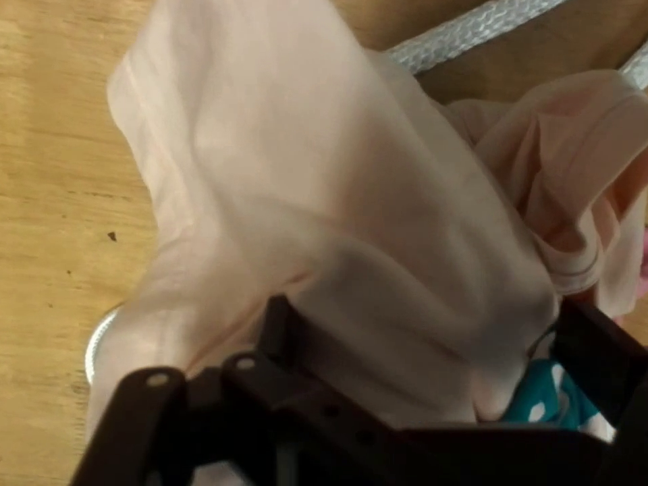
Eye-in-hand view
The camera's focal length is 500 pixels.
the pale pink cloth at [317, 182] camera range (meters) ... 0.147
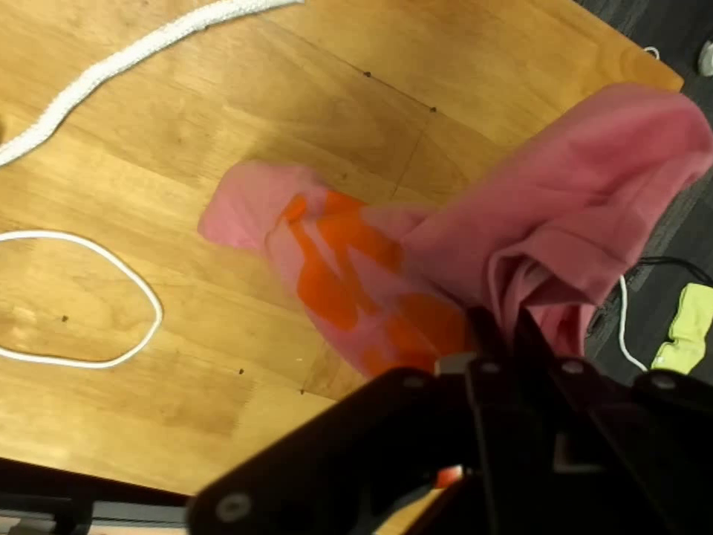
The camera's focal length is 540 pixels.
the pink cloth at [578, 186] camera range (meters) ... 0.151
